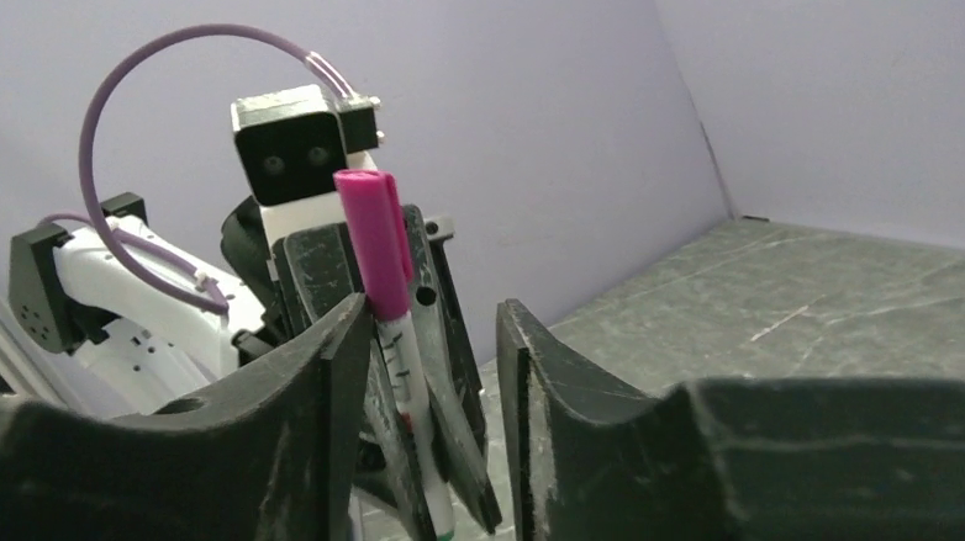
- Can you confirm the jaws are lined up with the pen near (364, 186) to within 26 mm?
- no
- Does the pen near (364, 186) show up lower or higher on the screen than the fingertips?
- higher
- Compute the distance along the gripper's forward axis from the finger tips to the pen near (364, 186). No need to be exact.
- 0.01 m
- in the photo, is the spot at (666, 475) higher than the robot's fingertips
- no
